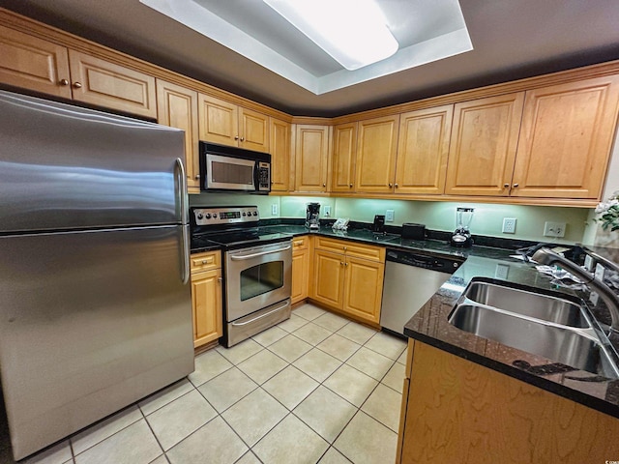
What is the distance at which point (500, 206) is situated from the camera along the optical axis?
2182mm

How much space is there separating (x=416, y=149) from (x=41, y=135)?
253cm

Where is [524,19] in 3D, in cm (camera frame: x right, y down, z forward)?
(115, -113, 133)

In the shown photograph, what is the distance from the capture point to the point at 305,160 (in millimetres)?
2908

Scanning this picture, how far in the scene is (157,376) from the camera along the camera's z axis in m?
1.60

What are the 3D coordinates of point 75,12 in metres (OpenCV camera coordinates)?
(-1.32, -1.24, 1.40)

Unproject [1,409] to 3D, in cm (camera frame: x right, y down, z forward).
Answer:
(-183, 105, 148)

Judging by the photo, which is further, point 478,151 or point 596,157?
point 478,151

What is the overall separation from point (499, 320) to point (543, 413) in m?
0.50

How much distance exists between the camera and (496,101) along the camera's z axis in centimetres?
191

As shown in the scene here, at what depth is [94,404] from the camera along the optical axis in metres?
1.37

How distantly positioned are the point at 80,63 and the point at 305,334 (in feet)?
8.36

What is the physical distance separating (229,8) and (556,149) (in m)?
2.36

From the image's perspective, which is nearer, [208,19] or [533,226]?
[208,19]

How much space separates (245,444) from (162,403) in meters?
0.64

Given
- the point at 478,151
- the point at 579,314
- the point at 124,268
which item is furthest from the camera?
the point at 478,151

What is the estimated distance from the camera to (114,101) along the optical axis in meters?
1.61

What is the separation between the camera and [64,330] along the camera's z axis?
1241 millimetres

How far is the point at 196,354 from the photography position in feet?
6.73

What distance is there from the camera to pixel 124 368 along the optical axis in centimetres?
146

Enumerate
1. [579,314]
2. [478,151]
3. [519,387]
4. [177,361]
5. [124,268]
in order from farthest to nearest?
[478,151] → [177,361] → [124,268] → [579,314] → [519,387]

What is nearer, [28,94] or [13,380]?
[13,380]

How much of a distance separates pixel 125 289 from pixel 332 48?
6.41 ft
